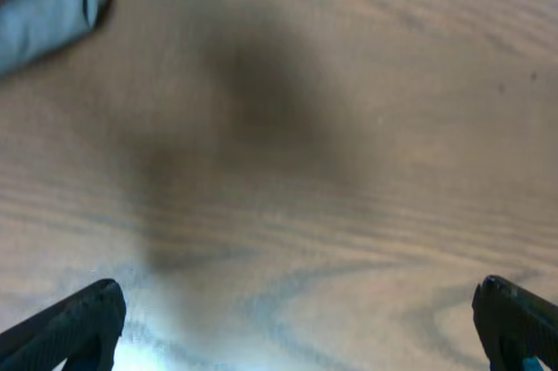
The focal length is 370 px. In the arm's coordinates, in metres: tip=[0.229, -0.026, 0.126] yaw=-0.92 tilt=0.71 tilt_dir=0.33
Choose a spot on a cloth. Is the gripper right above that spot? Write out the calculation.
Cloth: at (44, 16)
Going straight down, the gripper lands at: (237, 266)
Gap right in the image ≈ -0.106 m
Gap up in the image ≈ 0.121 m
Image right, in the arm's axes = (cos(yaw), sin(yaw)) = (cos(-0.92), sin(-0.92)) = (0.606, -0.796)
Image up, in the arm's axes = (-sin(yaw), cos(yaw)) = (0.796, 0.606)
Move = gap right × image right + gap up × image up = -0.106 × (0.606, -0.796) + 0.121 × (0.796, 0.606) = (0.032, 0.158) m
Goal = tip + move = (0.229, -0.026) + (0.032, 0.158) = (0.261, 0.132) m
Length of the move = √(0.032² + 0.158²) = 0.161 m
Lined up (within 0.02 m)? 0.161 ≥ 0.02, so no
